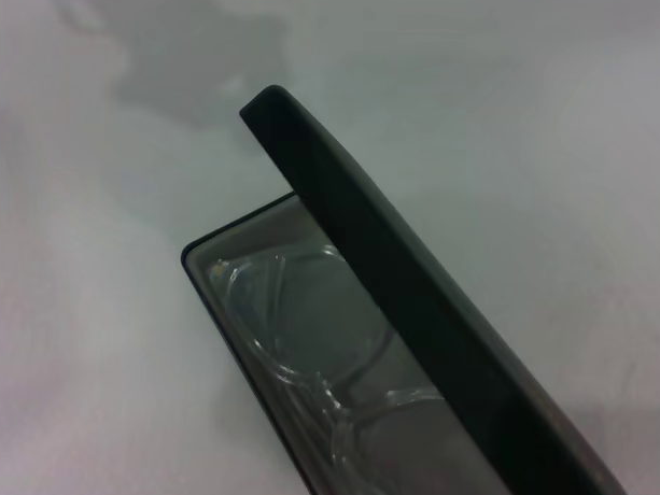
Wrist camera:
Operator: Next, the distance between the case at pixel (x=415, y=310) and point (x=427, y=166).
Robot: 0.130 meters.
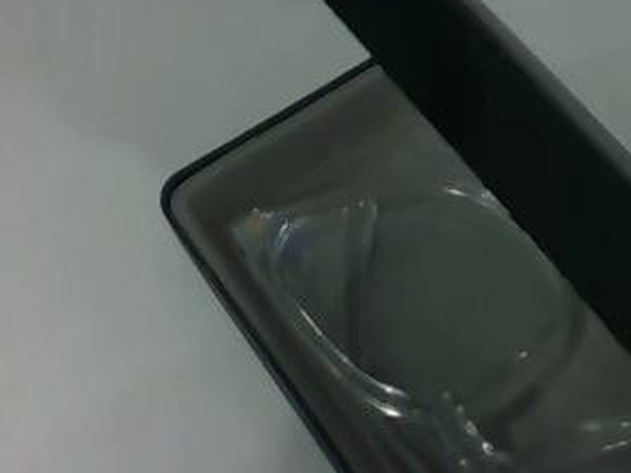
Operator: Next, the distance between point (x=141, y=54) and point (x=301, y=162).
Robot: 0.051 meters.
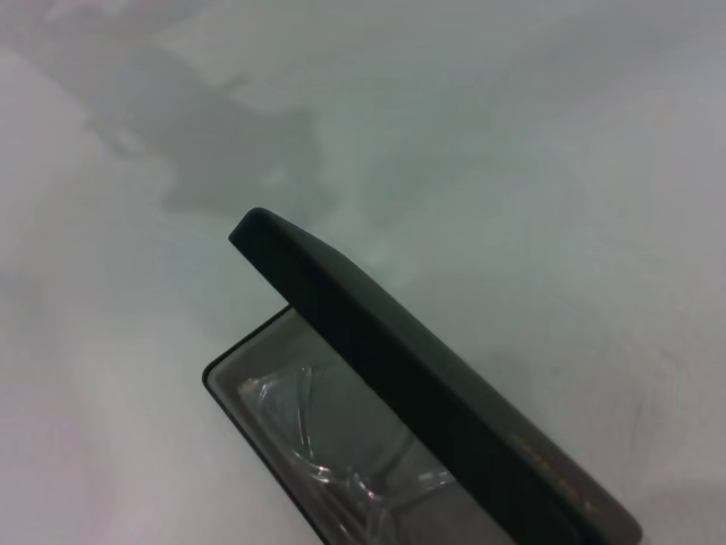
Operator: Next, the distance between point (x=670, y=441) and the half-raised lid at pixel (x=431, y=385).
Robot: 0.116 meters.
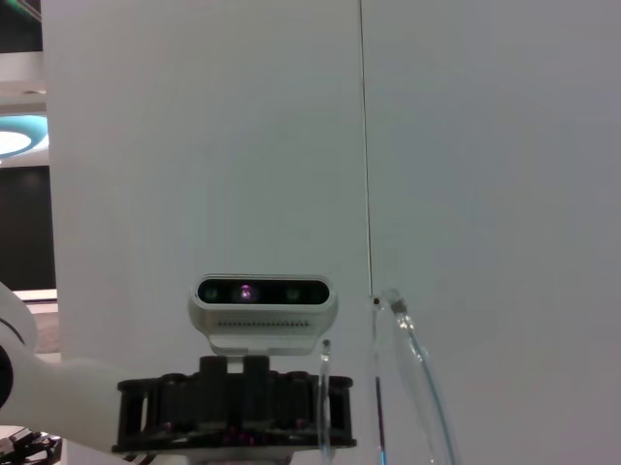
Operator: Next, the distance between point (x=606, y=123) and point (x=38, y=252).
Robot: 3.670 meters.
